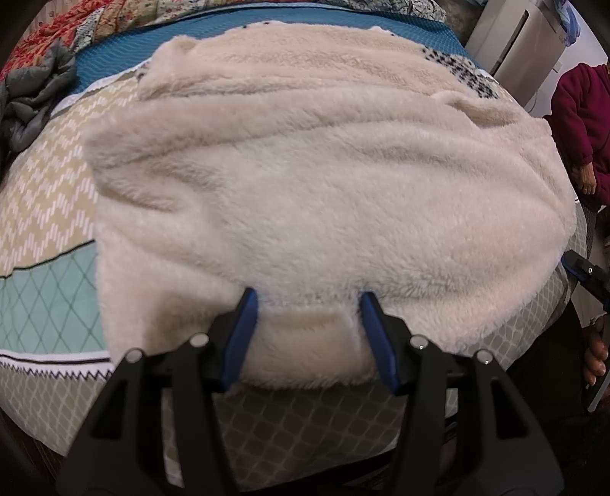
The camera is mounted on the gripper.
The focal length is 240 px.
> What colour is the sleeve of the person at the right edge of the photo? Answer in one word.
Maroon
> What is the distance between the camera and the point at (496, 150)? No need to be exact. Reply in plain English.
Approximately 135 mm.
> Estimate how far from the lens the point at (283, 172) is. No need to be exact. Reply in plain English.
Roughly 116 mm from the viewpoint.
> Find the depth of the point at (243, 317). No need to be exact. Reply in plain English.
Approximately 89 mm.
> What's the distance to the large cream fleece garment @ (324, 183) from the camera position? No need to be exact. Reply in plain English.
Approximately 116 mm.
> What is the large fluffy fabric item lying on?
A patterned bedspread
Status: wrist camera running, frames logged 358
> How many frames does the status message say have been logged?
The status message says 358 frames have been logged.
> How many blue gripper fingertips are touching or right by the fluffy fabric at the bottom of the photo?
There are two blue fingertips there.
